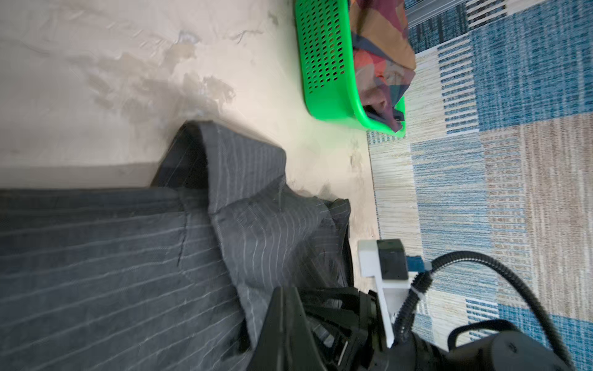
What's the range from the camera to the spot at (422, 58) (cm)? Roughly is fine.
~53 centimeters
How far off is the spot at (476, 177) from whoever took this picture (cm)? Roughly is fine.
~50 centimeters
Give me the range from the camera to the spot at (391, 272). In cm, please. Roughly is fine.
~20 centimeters
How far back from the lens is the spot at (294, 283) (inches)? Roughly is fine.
~10 inches
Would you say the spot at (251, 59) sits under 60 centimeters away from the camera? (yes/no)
yes
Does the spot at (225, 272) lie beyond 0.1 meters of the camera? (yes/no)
yes
